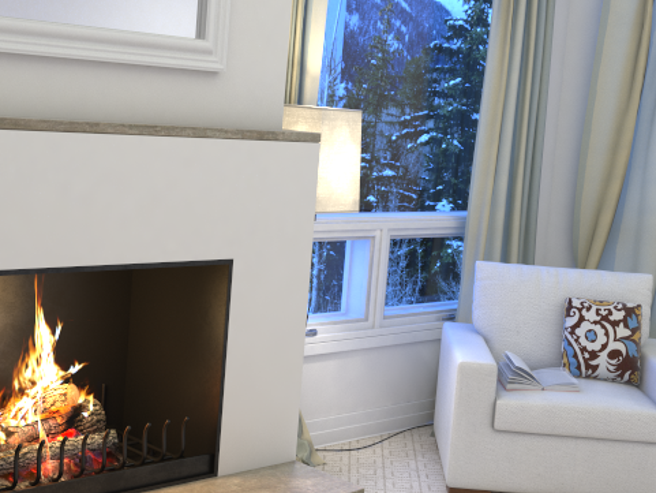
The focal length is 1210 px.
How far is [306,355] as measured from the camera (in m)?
4.21

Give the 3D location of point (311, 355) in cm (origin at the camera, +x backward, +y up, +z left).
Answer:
(-424, -38, 6)

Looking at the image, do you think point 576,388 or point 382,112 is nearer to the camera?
point 576,388

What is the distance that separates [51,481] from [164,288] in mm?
674

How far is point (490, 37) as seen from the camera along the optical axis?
15.0 feet

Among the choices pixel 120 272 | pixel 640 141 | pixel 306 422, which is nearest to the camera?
pixel 120 272

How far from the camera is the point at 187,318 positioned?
344 cm

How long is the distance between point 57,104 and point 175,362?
2.91 ft

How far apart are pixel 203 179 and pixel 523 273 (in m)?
1.49

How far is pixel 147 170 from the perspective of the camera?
3058 mm

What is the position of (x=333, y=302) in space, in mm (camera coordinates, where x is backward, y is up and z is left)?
(-4307, -198, -20)

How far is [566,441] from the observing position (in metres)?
3.82

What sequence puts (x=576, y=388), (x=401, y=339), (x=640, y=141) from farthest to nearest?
(x=640, y=141)
(x=401, y=339)
(x=576, y=388)

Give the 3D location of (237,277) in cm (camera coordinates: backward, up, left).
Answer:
(-332, -9, 25)

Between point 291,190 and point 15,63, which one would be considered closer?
point 15,63

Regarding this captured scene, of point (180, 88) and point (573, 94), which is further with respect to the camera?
point (573, 94)

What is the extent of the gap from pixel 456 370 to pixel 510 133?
123 centimetres

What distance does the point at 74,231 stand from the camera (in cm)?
294

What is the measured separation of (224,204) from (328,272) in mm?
1078

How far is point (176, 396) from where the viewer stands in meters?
3.49

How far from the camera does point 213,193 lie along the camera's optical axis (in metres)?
3.21

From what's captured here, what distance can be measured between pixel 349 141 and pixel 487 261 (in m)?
0.85

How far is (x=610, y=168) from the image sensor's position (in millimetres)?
4967
